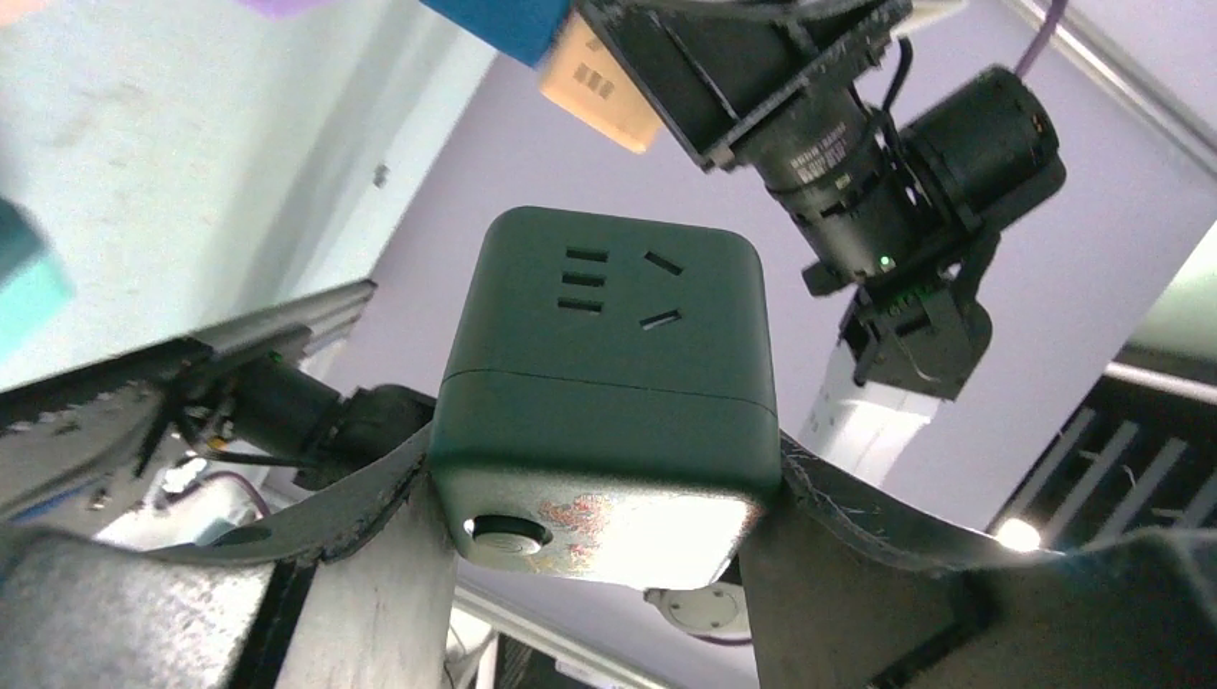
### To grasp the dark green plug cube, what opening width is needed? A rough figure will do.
2 inches.

